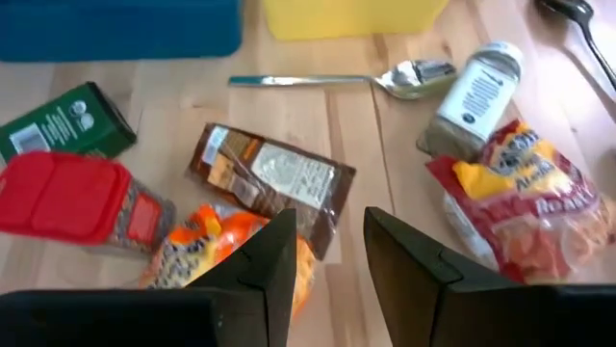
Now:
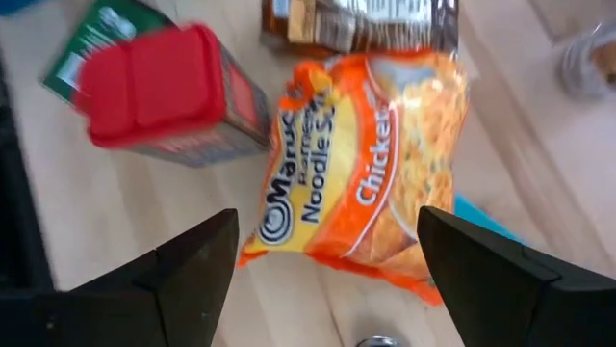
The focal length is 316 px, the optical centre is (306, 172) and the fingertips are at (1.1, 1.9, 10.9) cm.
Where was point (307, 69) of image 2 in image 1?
[206, 213]
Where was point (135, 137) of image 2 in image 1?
[29, 232]
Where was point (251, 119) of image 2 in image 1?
[144, 236]
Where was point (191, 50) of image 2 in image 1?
[101, 183]
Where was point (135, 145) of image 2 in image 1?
[26, 236]
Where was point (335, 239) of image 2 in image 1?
out of view
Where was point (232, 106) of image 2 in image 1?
[121, 231]
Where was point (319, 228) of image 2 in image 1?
out of view
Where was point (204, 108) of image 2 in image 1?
[88, 233]
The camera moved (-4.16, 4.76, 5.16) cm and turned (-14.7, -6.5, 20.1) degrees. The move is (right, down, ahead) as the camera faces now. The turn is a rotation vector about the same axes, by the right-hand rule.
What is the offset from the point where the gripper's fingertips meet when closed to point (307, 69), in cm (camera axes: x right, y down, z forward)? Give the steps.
In image 1: (206, 213)
Lens distortion: small
Corrected for the turn = (206, 213) rotated by (14.7, 6.5, -20.1) degrees = (250, 158)
Parallax in y = 158 - 69 = 89 px
Pixels from centre = 158 - 172 = -14 px
Depth = (focal length * move down - pixels from centre * move ahead) / parallax = (316 * 4.76 - (-14) * 5.16) / 89 = (1504.16 - (-72.24)) / 89 = 1576.4 / 89 = 17.7 cm
Right of the camera = (x - centre x) * depth / focal length = (307 - 306) * 17.7 / 316 = 0.1 cm
Down from the camera = (y - centre y) * depth / focal length = (69 - 172) * 17.7 / 316 = -5.8 cm
Offset = (right, down, depth) - fingertips = (0.1, -5.8, 17.7) - (1.1, 1.9, 10.9) = (-1.0, -7.7, 6.8) cm
Would the fingertips close on that exact spot? no
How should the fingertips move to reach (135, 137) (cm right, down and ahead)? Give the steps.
In image 1: (29, 232)
Lens distortion: small
Corrected for the turn = (29, 232) rotated by (14.7, 6.5, -20.1) degrees = (116, 225)
Parallax in y = 225 - 137 = 88 px
Pixels from centre = 225 - 172 = 53 px
Depth = (focal length * move down - pixels from centre * move ahead) / parallax = (316 * 4.76 - 53 * 5.16) / 88 = (1504.16 - 273.48) / 88 = 1230.68 / 88 = 14.0 cm
Right of the camera = (x - centre x) * depth / focal length = (135 - 306) * 14.0 / 316 = -7.6 cm
Down from the camera = (y - centre y) * depth / focal length = (137 - 172) * 14.0 / 316 = -1.6 cm
Offset = (right, down, depth) - fingertips = (-7.6, -1.6, 14.0) - (1.1, 1.9, 10.9) = (-8.7, -3.5, 3.1) cm
Would the fingertips close on that exact spot? no
